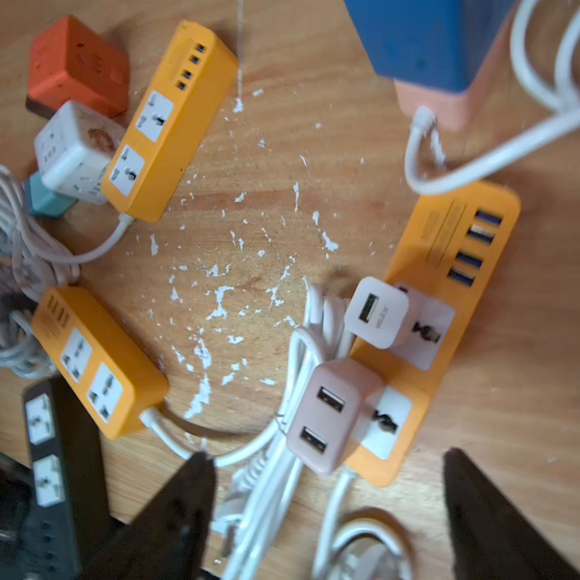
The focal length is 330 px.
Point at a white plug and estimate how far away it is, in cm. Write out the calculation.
Pixel: (77, 141)
Endpoints: (64, 194), (87, 107)
Span in the image = √((87 − 64)² + (194 − 107)²) = 90 px
Actual span ≈ 7.6 cm
Depth = focal length × actual span / span in the image = 330 × 7.6 / 90 = 27.9 cm
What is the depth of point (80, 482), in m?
0.277
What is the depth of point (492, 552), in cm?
7.0
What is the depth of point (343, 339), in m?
0.188
